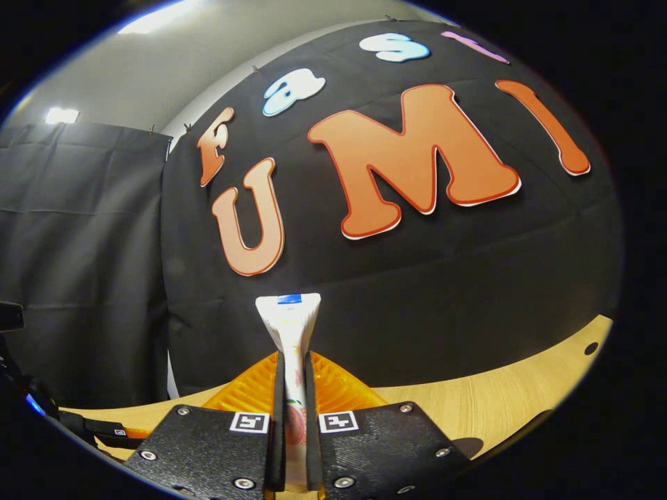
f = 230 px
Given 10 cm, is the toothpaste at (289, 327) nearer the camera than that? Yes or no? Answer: no
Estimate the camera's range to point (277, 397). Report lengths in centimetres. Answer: It's roughly 7.6 cm from the lens.
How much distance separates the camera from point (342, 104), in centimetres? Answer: Its depth is about 41.6 cm.
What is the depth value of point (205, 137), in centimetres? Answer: About 71.1 cm.
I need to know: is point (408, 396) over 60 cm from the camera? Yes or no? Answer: no
